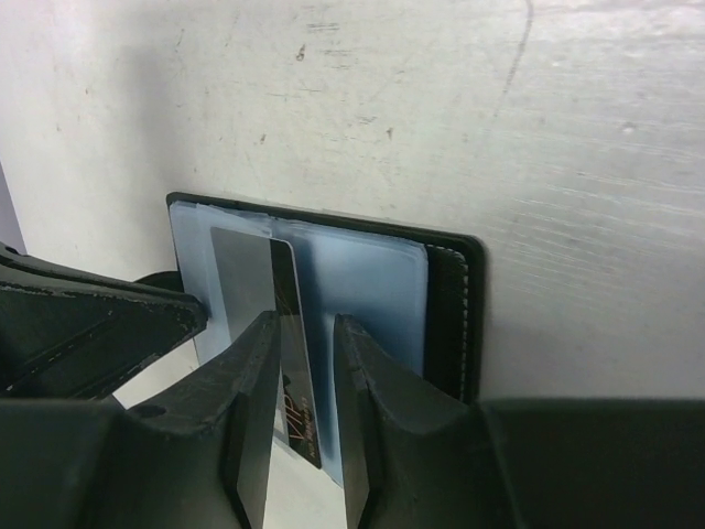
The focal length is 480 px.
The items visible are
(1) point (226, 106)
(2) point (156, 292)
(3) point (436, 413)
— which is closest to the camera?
(3) point (436, 413)

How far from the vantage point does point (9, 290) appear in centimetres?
15.9

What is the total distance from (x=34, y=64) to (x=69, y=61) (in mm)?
71

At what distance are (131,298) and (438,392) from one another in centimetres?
14.5

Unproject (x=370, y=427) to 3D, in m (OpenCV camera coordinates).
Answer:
(0.002, 0.023, 0.068)

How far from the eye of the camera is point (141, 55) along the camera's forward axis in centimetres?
20.1

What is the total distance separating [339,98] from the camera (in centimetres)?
13.3

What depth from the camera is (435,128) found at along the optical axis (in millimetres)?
116

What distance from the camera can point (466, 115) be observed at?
0.359 feet

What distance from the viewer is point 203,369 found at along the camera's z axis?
0.094 meters

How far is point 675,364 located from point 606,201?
1.34 inches

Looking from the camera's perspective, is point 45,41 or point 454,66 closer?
point 454,66

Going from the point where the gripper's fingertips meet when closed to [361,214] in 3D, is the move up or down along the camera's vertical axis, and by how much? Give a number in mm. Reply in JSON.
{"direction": "up", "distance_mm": 33}

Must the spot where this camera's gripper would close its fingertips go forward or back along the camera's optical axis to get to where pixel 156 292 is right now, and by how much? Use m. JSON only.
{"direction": "forward", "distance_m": 0.051}

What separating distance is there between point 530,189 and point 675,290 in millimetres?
33

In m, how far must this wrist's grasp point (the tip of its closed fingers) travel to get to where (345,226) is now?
0.032

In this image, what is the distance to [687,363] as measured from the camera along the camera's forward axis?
9.5 centimetres

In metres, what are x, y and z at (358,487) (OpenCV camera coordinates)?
(0.001, 0.041, 0.088)

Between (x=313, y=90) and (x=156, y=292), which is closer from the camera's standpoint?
(x=313, y=90)

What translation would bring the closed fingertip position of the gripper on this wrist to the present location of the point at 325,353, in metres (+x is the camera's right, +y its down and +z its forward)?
(0.006, 0.011, 0.008)

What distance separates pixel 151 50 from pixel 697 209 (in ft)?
0.646

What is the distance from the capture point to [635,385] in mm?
102

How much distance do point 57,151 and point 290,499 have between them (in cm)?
28.1

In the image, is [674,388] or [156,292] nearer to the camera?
[674,388]

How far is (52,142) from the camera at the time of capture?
0.326m

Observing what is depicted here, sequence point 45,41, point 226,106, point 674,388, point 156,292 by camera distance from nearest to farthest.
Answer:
point 674,388
point 226,106
point 156,292
point 45,41

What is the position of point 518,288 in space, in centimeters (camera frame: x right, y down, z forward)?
(3.8, 0.5, 11.4)
